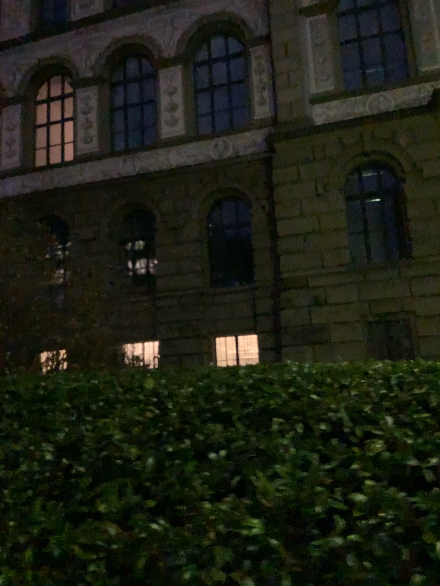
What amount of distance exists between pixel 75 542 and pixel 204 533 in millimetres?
376

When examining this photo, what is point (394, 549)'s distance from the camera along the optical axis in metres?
1.22

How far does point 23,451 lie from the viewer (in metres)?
1.82

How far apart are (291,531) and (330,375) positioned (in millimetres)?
893

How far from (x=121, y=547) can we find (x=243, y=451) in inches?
19.2

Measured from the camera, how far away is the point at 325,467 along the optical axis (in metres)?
1.50

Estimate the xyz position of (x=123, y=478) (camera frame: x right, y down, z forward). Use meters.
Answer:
(-0.32, 0.64, 1.64)

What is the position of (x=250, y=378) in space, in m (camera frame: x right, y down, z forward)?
(0.14, 0.42, 2.27)

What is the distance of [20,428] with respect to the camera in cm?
200

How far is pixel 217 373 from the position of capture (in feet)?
8.00

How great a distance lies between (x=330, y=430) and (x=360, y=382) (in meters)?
0.33

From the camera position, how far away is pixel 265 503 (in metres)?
1.38

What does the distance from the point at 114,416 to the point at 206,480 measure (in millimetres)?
519

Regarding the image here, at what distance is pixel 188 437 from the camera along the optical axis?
1.78 m

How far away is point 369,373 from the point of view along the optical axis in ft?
6.98

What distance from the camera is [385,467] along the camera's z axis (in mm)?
1470

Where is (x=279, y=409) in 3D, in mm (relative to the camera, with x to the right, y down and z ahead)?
(234, 476, 1899)
